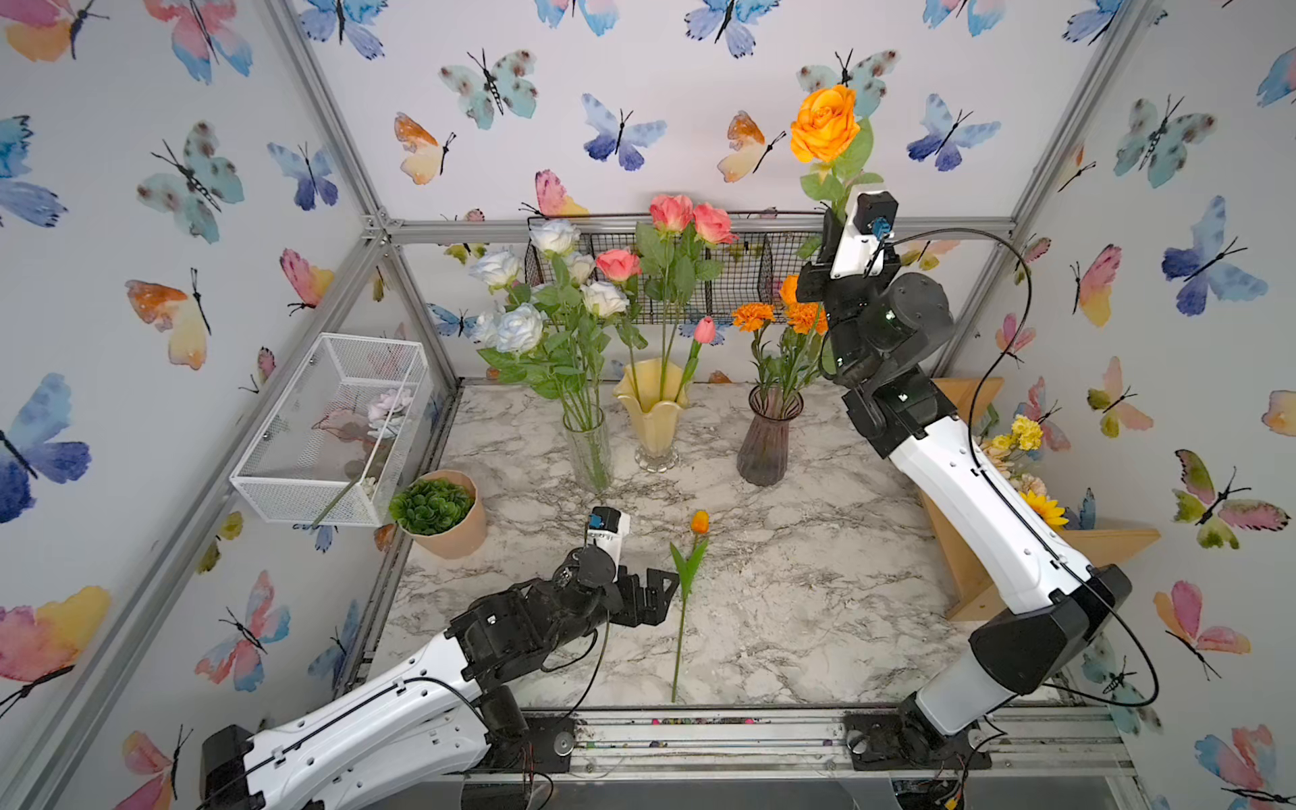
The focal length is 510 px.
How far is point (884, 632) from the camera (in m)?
0.863
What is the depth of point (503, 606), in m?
0.549
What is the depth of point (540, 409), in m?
1.184
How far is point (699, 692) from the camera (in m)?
0.805
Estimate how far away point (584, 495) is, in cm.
103.6
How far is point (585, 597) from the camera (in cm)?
53.5
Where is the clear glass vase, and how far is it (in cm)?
(590, 454), 97.8 cm
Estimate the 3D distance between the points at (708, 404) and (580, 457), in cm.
37.1
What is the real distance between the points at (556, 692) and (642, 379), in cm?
55.3
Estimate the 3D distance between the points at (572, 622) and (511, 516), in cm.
48.7
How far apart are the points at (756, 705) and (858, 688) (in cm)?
16.5
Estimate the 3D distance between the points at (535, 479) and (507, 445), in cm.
12.1
